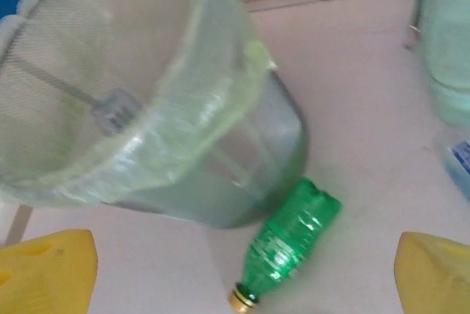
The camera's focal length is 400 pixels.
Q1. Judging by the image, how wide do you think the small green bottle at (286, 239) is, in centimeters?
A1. approximately 5.2 centimeters

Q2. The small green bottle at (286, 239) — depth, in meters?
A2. approximately 0.409 meters

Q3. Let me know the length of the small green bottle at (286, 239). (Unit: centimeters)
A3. approximately 16.1 centimeters

